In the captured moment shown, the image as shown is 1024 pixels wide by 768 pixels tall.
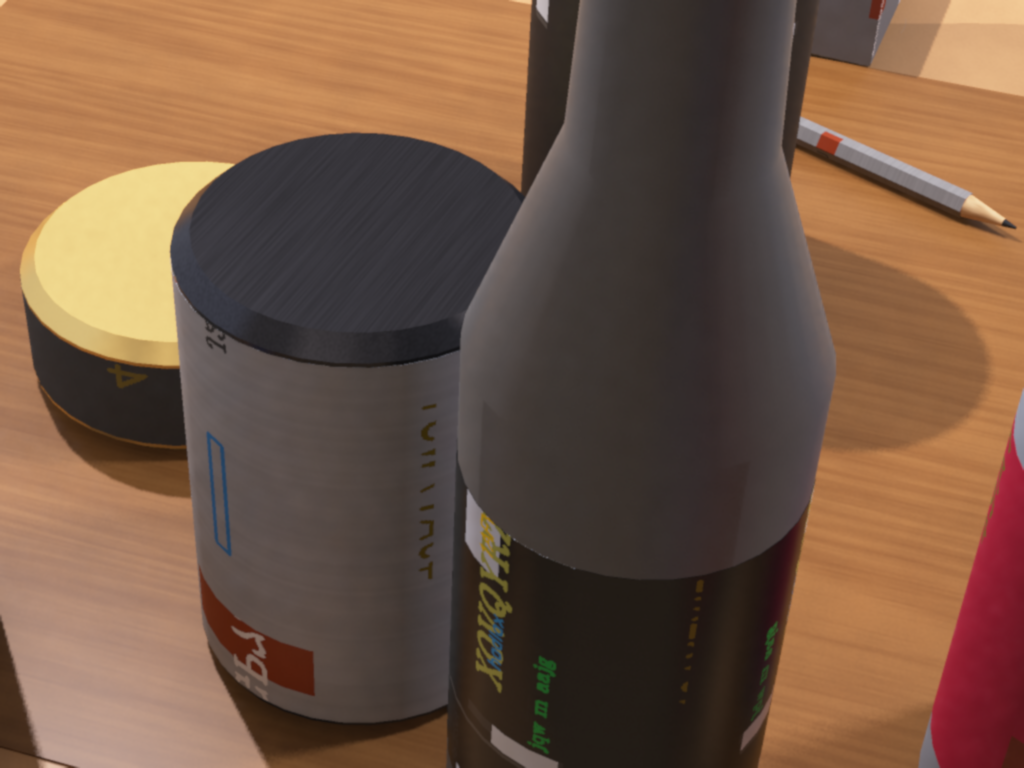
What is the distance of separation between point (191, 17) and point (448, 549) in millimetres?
317

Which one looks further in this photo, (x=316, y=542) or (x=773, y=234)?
(x=316, y=542)

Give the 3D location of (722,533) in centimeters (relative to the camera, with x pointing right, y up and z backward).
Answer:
(3.2, -2.3, -29.9)

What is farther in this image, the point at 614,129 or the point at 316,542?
the point at 316,542

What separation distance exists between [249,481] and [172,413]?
0.101 m

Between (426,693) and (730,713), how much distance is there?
0.334 ft

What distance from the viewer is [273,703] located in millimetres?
421

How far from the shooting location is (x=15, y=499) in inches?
18.61

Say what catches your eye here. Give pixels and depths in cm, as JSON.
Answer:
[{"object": "pencil", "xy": [896, 174], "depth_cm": 58.6}]

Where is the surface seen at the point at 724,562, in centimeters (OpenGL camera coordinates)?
(3.3, -2.8, -30.4)

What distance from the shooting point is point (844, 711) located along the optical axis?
1.421 ft

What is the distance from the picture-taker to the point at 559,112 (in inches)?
19.69

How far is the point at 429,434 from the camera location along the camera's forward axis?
0.368m

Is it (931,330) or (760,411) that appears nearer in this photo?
(760,411)

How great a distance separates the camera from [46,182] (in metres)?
0.574

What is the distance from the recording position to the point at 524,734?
33.4 centimetres

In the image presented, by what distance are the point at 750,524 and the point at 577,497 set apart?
1.11 inches

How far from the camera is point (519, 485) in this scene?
0.983ft
